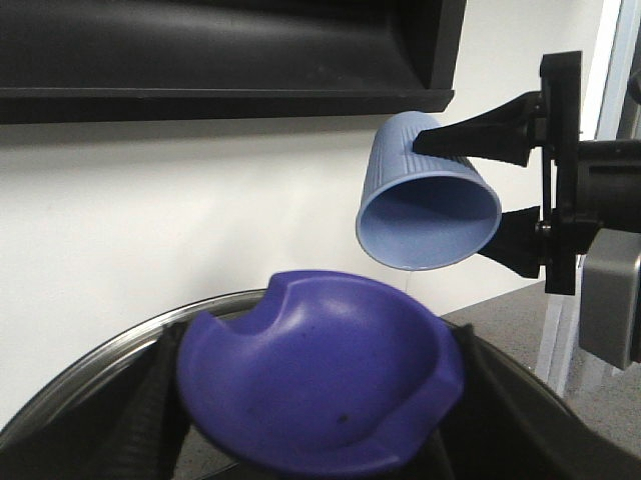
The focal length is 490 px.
**To set a block down between the purple lid knob seen at [333, 380] and the pale blue ribbed cup seen at [431, 212] in the image, which side of the pale blue ribbed cup seen at [431, 212] should it go on, left or right?**
left

**To pass between the purple lid knob seen at [333, 380] and the pale blue ribbed cup seen at [431, 212] without going around either, which side of the purple lid knob seen at [333, 380] should the fingers skim past, right or left?**
right

**Moving at the same steady speed straight from the camera, which could the gripper reach first, the pale blue ribbed cup seen at [431, 212] or the purple lid knob seen at [333, 380]?**
the purple lid knob

**If the only one of the purple lid knob seen at [333, 380] and the pale blue ribbed cup seen at [431, 212] left unmoved is the one nearest the lens, is the purple lid knob seen at [333, 380] left unmoved?**
yes

